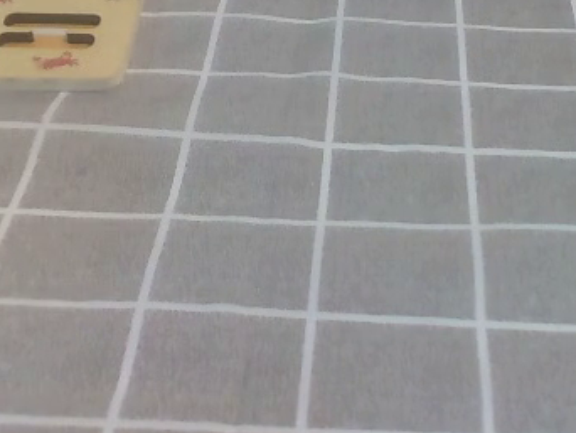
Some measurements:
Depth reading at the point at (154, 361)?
11.0 inches
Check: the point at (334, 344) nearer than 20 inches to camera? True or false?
true
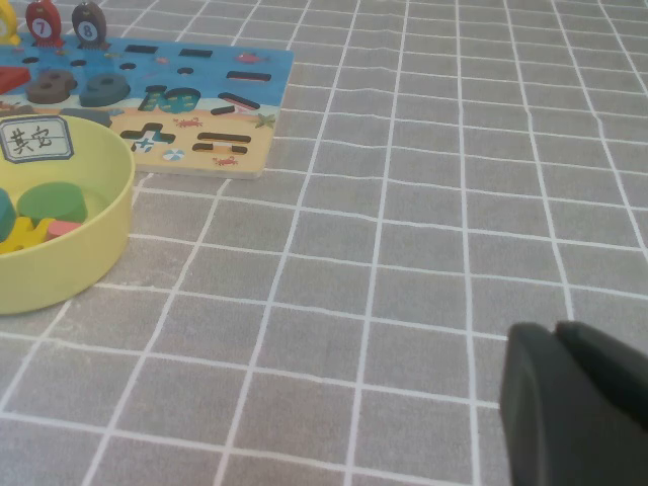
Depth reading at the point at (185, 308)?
11.7 inches
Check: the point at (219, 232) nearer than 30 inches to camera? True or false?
true
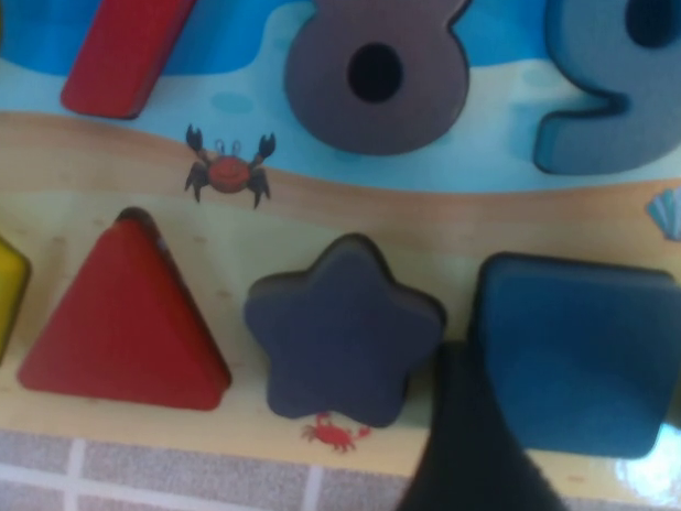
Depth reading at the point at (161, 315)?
4.5 inches
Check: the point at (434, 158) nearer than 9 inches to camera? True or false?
true
